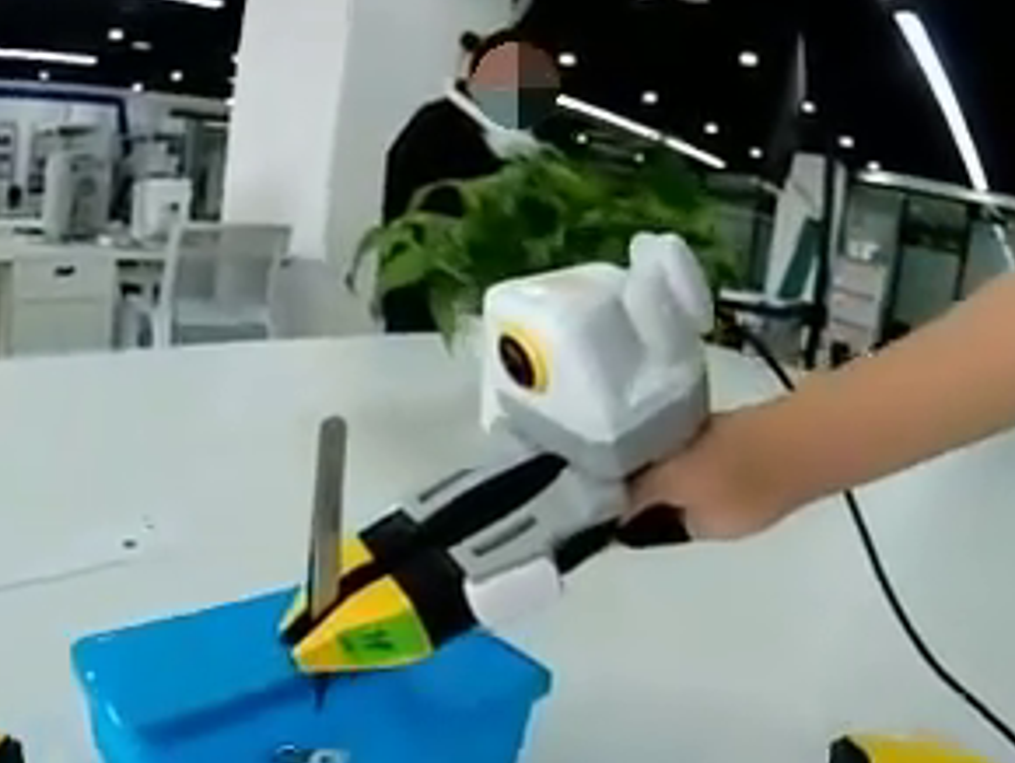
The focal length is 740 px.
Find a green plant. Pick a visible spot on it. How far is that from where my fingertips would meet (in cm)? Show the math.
Where the fingertips would meet: pixel (440, 760), depth ≈ 11.6 cm
Green plant: pixel (551, 211), depth ≈ 69.6 cm
Forward = object depth - fingertip depth = 69.6 - 11.6 = 58.0 cm
Right of the fingertips ≈ 12.4 cm
Down from the fingertips ≈ -25.6 cm
Distance = √(forward² + right² + down²) = √(58.0² + 12.4² + (-25.6)²) = 64.6 cm
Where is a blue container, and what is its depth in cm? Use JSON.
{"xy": [201, 691], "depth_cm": 30.9}
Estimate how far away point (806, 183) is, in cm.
185.8
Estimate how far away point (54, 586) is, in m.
0.394
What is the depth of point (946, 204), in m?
4.328
